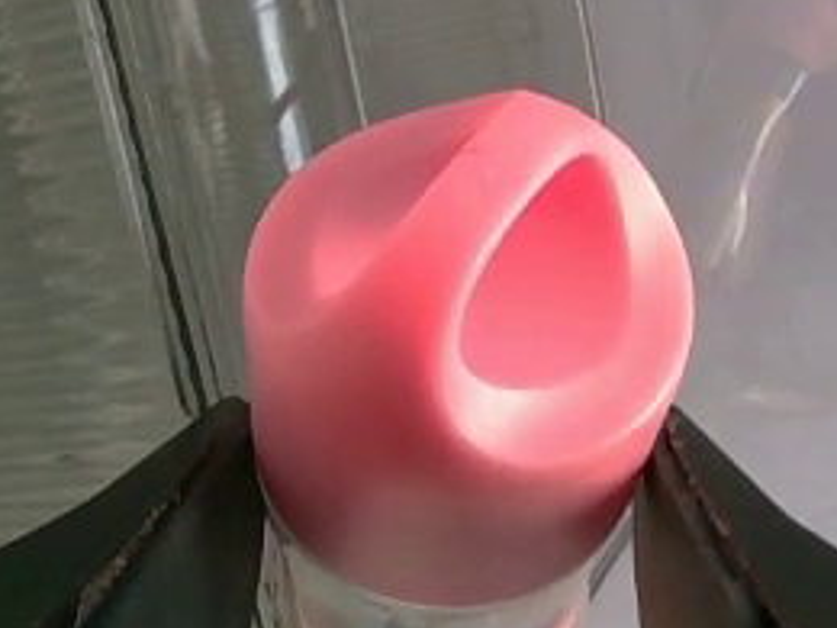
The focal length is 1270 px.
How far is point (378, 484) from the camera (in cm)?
11.4
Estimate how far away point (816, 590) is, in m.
0.09
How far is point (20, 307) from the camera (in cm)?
15.8
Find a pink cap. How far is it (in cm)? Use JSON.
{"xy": [471, 304], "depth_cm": 11.4}
